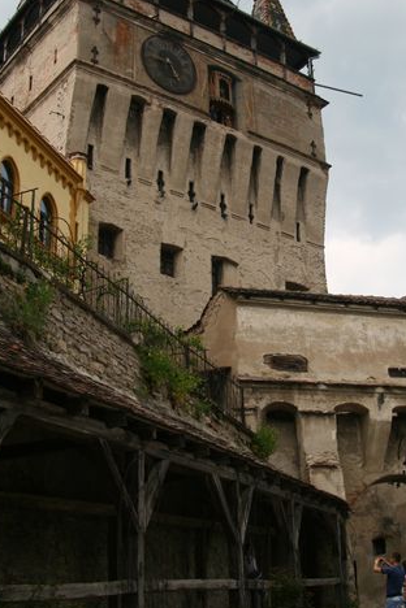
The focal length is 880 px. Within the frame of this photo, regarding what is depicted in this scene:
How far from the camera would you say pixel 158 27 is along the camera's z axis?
31.3 metres

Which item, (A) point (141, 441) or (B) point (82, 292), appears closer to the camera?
(A) point (141, 441)

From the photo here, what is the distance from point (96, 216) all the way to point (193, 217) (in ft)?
12.9

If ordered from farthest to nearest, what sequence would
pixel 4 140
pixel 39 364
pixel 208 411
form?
pixel 4 140 > pixel 208 411 > pixel 39 364

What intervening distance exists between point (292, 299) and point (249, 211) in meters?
11.5

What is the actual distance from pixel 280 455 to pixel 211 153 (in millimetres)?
14192

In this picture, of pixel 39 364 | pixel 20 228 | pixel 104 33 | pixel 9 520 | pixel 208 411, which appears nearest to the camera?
pixel 39 364

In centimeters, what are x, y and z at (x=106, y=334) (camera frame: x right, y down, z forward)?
(-147, 46, 1350)

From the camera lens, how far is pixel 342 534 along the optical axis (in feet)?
59.7

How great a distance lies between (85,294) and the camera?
48.4ft

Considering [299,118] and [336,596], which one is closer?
[336,596]

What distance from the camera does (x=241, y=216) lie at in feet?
104

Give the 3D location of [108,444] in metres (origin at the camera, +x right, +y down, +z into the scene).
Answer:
(-0.84, 1.26, 8.02)

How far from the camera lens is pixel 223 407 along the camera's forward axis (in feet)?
61.1

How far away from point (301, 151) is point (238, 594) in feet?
82.0

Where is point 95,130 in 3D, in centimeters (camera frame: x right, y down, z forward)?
(-352, -570, 2879)

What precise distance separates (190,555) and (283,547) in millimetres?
4222

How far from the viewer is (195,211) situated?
30.4 meters

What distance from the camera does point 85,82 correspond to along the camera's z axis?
2848 cm

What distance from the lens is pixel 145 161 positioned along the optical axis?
2953 cm

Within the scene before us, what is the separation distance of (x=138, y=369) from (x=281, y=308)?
24.3 ft

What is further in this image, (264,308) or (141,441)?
(264,308)

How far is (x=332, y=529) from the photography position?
17.6 m
